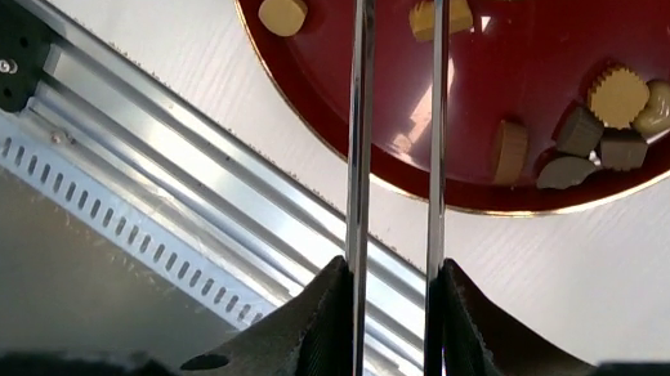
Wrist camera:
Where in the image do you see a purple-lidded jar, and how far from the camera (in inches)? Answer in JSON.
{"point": null, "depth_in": null}

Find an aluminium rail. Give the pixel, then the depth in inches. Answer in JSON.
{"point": [182, 218], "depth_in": 14.1}

